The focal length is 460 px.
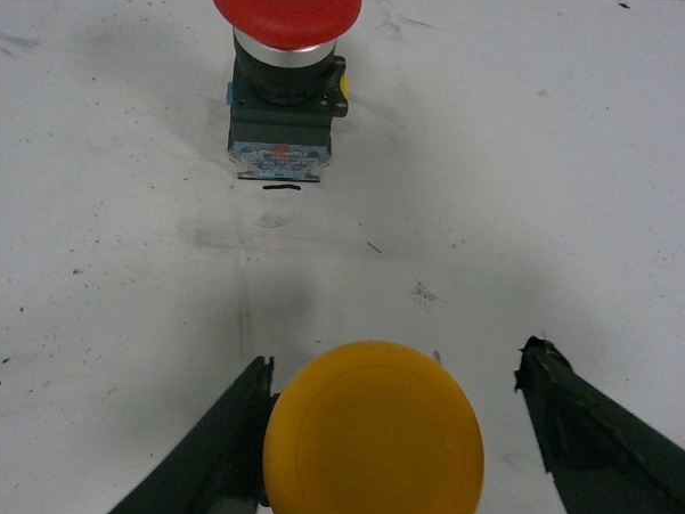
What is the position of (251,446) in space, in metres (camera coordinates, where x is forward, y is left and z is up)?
(0.083, 0.017, -0.035)

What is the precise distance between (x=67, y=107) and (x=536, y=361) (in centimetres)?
18.8

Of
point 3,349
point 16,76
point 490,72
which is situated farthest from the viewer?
point 490,72

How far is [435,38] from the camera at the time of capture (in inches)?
8.70

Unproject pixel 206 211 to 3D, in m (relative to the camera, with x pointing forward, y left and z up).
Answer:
(0.170, 0.051, 0.017)

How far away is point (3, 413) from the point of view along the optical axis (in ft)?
0.445

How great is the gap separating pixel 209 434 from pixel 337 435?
0.021 meters

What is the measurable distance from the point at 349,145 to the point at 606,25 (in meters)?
0.171

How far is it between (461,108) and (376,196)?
6.4 centimetres

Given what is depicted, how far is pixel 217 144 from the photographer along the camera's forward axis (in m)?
0.181

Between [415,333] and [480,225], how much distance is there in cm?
5.5

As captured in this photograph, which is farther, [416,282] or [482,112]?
[482,112]

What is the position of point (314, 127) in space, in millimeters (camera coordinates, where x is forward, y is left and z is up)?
(149, 9, 43)

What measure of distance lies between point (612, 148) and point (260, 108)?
0.169 metres

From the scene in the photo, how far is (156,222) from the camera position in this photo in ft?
0.540

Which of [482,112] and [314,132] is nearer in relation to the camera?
[314,132]

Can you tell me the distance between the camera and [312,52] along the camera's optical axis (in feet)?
0.397

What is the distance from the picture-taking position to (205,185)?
173 millimetres

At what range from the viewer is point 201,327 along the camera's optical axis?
15.4 cm

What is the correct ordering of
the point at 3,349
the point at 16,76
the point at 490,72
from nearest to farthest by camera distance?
the point at 3,349
the point at 16,76
the point at 490,72

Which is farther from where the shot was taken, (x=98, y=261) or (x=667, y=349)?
(x=667, y=349)

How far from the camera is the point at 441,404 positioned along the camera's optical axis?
0.257ft

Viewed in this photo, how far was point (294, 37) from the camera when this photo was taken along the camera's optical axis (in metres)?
0.114
